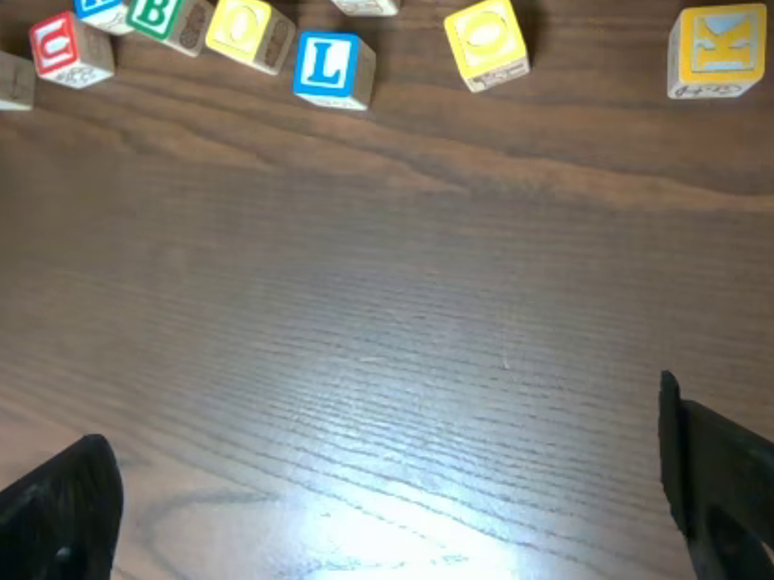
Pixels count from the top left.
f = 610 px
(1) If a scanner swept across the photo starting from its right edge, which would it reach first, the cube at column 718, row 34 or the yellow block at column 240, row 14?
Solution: the cube
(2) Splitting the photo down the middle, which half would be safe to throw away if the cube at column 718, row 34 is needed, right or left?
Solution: left
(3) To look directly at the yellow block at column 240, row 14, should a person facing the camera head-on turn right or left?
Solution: right
